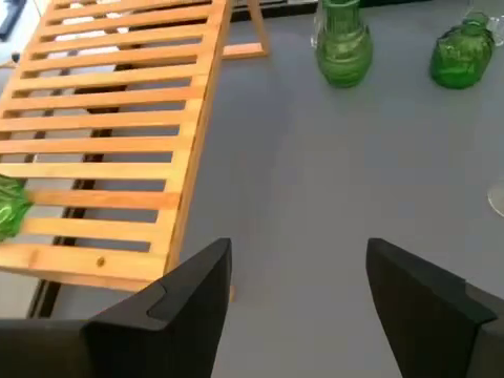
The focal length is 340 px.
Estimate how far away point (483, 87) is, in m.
0.432
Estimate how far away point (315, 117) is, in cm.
47.1
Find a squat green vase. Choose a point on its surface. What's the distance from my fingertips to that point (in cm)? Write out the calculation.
Where the fingertips would meet: pixel (298, 252), depth ≈ 11.0 cm
Squat green vase: pixel (343, 51), depth ≈ 42.0 cm
Ahead = object depth − fingertip depth = 42.0 − 11.0 = 31.0 cm
Right of the fingertips ≈ 8.6 cm
Down from the fingertips ≈ -19.4 cm
Distance = √(ahead² + right² + down²) = √(31.0² + 8.6² + (-19.4)²) = 37.6 cm
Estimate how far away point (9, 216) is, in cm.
28.7
